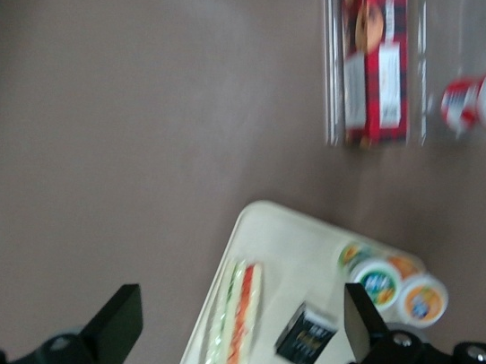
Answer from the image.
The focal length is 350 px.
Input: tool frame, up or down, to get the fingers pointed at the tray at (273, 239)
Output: down
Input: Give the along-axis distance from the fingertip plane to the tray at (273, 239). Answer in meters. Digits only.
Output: 0.297
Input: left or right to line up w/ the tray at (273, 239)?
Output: right
